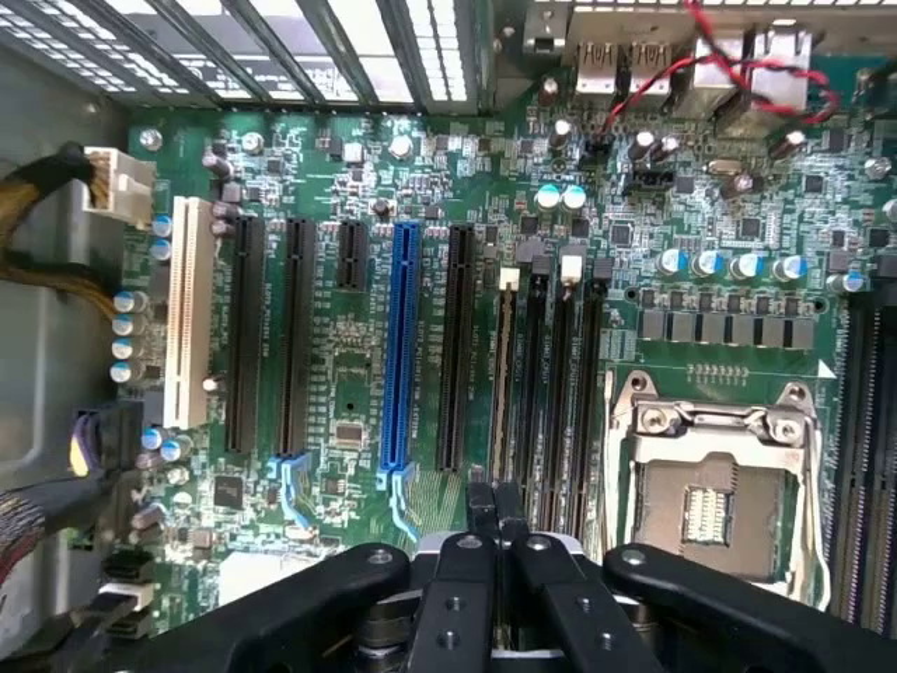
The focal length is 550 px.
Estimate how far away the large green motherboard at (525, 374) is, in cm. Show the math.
Physical size ≈ 15.4 cm
Opposite edges: (511, 109), (533, 523)
Size in the image = √((533 - 511)² + (523 - 109)²) = 415 px
Depth = focal length × physical size / size in the image = 550 × 15.4 / 415 = 20.4 cm
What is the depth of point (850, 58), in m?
0.183
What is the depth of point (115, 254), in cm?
21.7
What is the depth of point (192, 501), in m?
0.219
